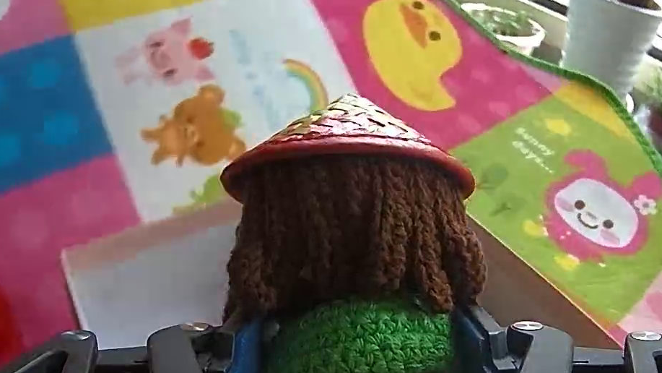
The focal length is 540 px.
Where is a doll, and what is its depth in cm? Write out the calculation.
Location: (357, 249)
Edges: (227, 271), (484, 271)
Size in pixels = 484 - 227 = 257 px
Real size ≈ 5.8 cm
Depth = focal length * real size / size in pixels = 540 * 5.8 / 257 = 12.2 cm
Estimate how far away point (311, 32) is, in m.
0.428
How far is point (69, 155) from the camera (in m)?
0.303
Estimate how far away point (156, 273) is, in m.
0.255
